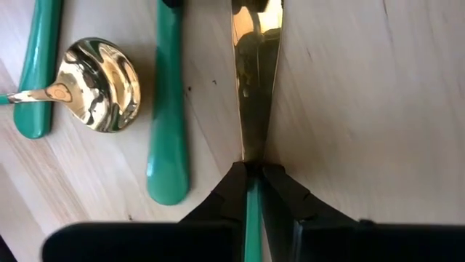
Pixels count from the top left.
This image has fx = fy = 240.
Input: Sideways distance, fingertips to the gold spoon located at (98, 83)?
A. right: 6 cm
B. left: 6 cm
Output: B.
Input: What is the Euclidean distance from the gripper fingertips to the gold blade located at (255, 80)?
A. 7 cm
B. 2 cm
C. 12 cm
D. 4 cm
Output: D.
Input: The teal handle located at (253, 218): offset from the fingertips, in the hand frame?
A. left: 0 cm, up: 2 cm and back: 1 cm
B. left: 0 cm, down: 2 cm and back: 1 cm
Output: B.
